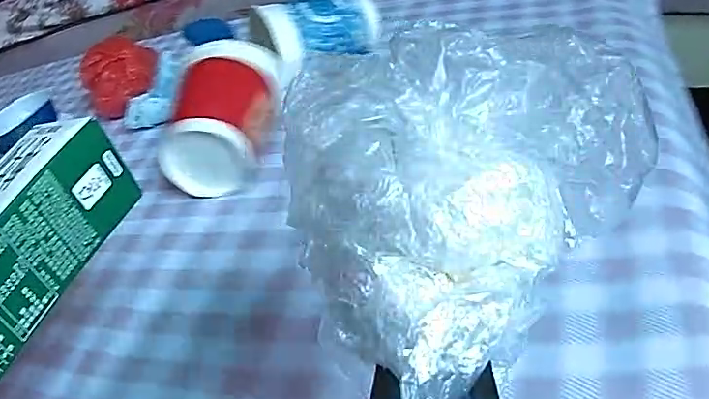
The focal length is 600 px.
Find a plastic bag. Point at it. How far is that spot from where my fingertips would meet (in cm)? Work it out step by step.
Where the fingertips would meet: pixel (429, 389), depth ~ 12.9 cm
Plastic bag: pixel (469, 199), depth ~ 10.9 cm
Ahead = object depth - fingertip depth = 10.9 - 12.9 = -2.0 cm
Right of the fingertips ~ 0.7 cm
Down from the fingertips ~ -4.1 cm
Distance = sqrt(ahead**2 + right**2 + down**2) = sqrt((-2.0)**2 + 0.7**2 + (-4.1)**2) = 4.6 cm
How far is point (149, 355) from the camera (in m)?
0.241
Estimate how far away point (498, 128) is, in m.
0.113
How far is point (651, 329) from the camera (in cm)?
20.1
